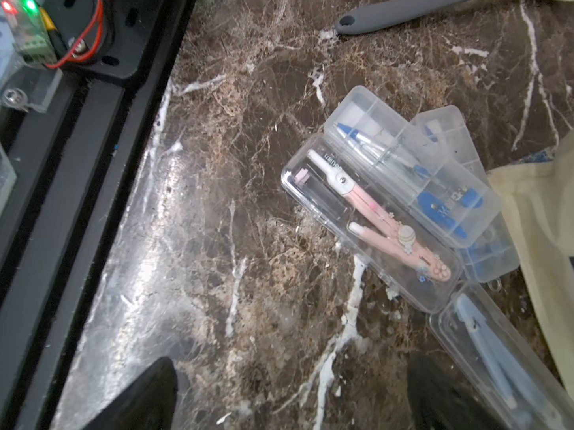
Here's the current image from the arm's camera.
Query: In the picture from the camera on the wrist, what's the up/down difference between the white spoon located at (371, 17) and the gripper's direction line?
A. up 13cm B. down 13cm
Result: A.
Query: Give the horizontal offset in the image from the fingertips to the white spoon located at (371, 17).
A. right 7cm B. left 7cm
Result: A.
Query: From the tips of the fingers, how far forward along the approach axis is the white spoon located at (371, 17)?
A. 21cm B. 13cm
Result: A.
